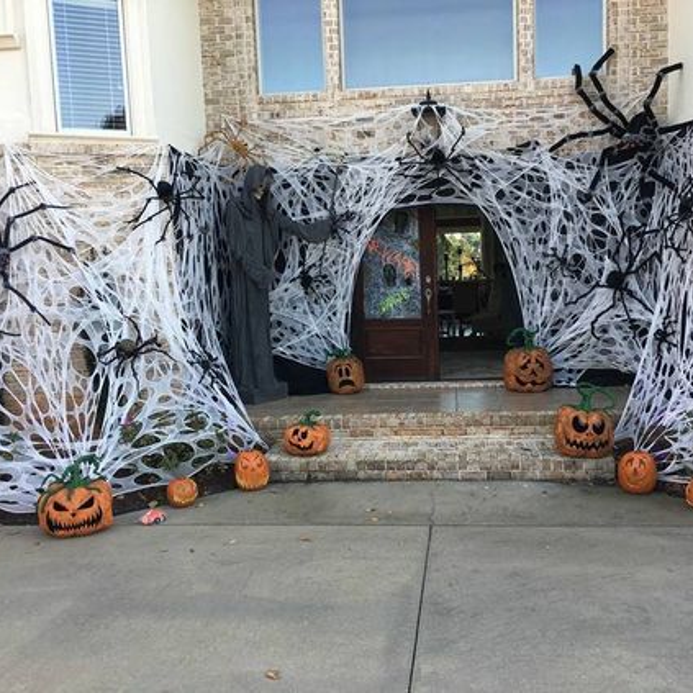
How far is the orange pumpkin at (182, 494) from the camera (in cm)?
558.6
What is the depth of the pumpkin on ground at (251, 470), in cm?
595.3
